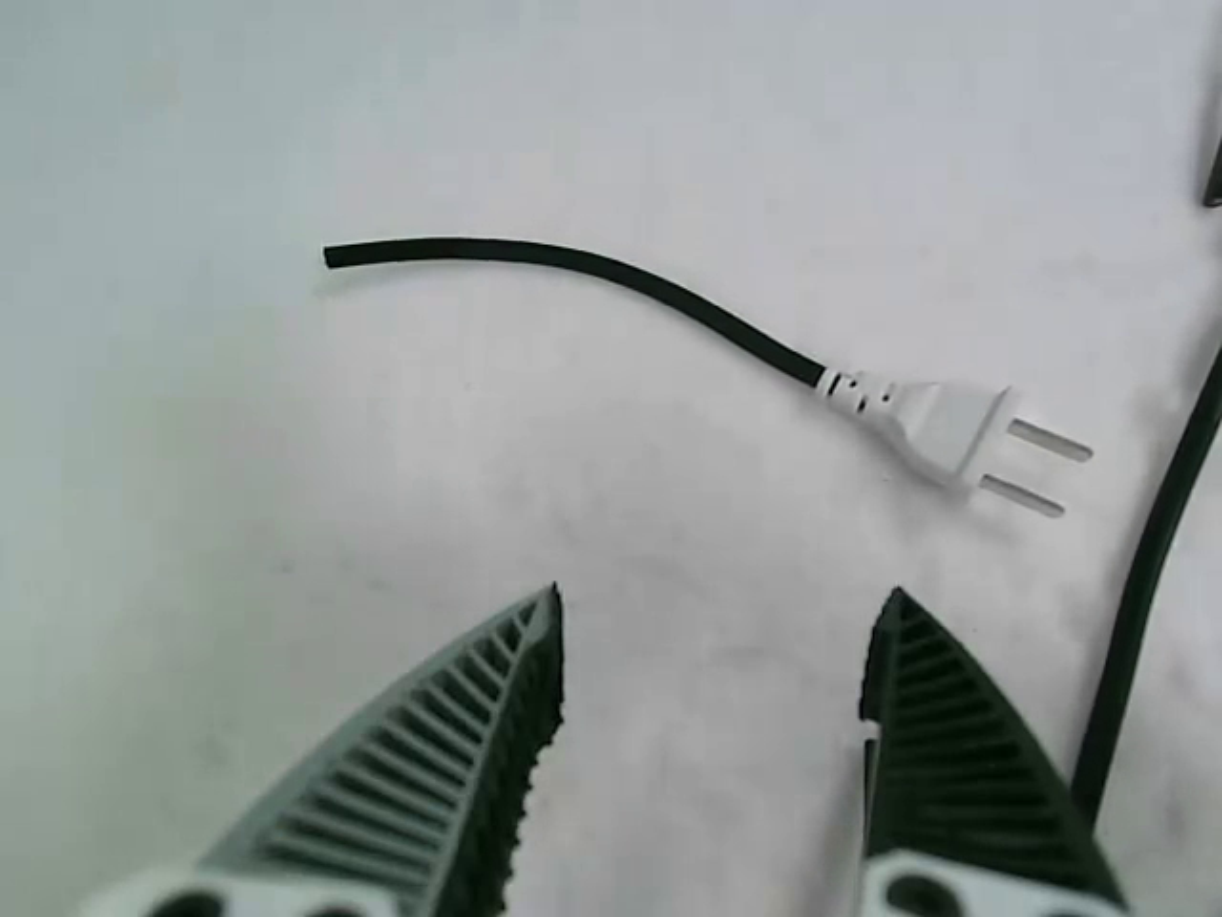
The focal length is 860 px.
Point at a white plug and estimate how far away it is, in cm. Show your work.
Location: (948, 428)
Edges: (937, 482), (964, 384)
Apparent span = sqrt((964 - 937)^2 + (482 - 384)^2) = 102 px
Physical span ≈ 2.1 cm
Depth = focal length * physical span / apparent span = 860 * 2.1 / 102 = 17.7 cm
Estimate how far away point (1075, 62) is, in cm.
20.6
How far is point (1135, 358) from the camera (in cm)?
18.2
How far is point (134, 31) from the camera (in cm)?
27.2
